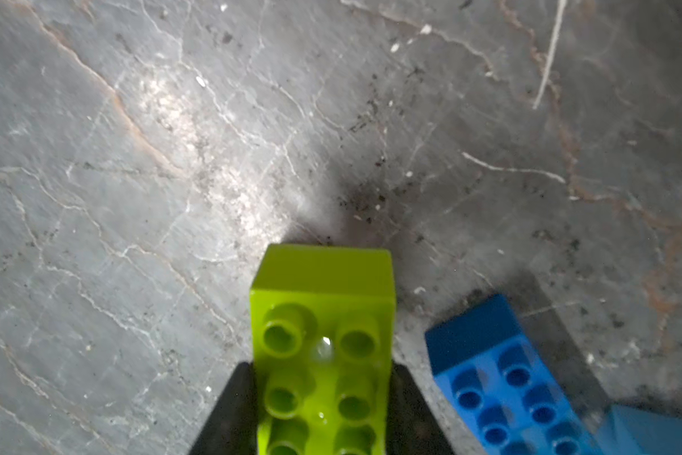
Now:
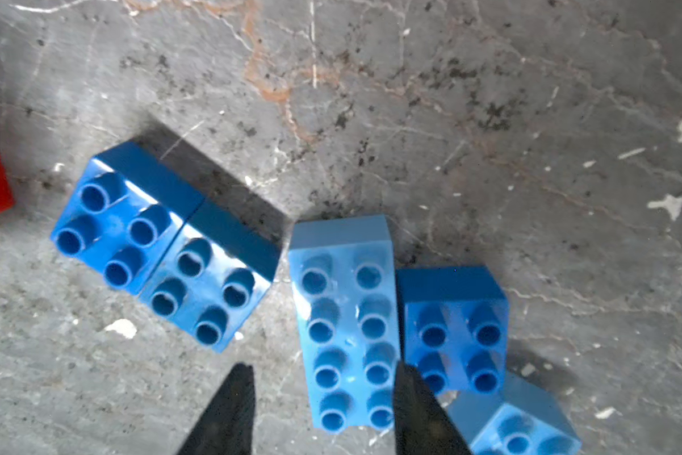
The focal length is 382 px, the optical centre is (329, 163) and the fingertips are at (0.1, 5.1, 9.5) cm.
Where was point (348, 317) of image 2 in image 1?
out of view
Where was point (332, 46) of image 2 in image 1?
out of view
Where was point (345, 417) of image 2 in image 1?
out of view
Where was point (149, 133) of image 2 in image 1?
[522, 292]
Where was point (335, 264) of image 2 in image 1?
out of view
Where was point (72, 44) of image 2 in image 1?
[497, 201]
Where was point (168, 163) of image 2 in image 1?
[525, 322]
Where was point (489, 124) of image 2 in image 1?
out of view
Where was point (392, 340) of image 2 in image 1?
out of view
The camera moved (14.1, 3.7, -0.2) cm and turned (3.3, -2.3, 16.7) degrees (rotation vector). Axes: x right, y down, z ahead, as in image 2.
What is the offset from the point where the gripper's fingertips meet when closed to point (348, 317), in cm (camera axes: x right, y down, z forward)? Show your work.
In image 1: out of view, so can't triangulate
Depth by eye ≈ 11.9 cm
Right of the camera ≈ 0.6 cm
Down from the camera ≈ 4.5 cm
Offset = (right, down, depth) - fingertips = (0.6, 4.5, 11.9) - (0.1, 5.1, 9.5) = (0.5, -0.6, 2.4) cm
If I closed now, would that point be between the fingertips? no
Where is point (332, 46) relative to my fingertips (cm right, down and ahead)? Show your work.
In image 1: out of view, so can't triangulate
Depth by eye ≈ 11.7 cm
Right of the camera ≈ 0.1 cm
Down from the camera ≈ -3.3 cm
Offset = (right, down, depth) - fingertips = (0.1, -3.3, 11.7) - (0.1, 5.1, 9.5) = (0.0, -8.4, 2.2) cm
If I closed now, would that point be between the fingertips? no
